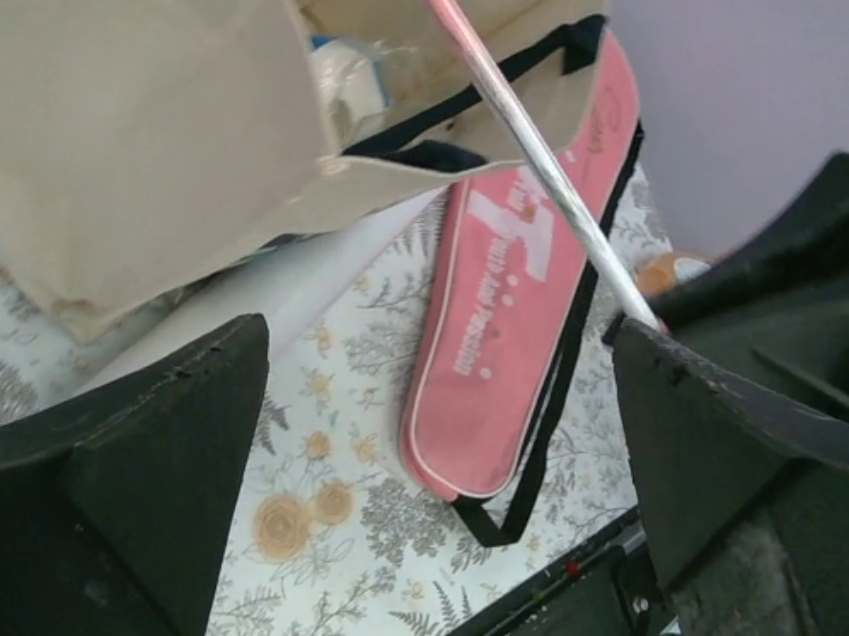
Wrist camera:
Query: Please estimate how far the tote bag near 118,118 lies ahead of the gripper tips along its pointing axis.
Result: 14.4 centimetres
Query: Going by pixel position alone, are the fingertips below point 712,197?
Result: yes
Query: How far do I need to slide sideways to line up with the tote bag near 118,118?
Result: 14.0 centimetres to the left
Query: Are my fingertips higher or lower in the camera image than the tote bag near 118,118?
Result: lower
